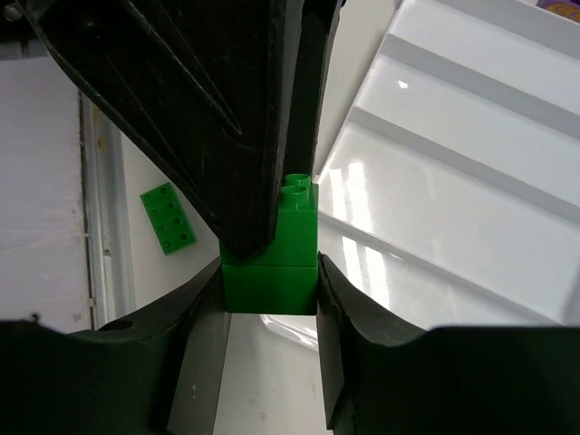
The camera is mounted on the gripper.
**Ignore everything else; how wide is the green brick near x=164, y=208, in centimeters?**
About 3.1 centimeters.

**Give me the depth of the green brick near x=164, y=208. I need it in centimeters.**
33.6 centimeters.

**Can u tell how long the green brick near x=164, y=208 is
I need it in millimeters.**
I'd guess 63 millimeters.

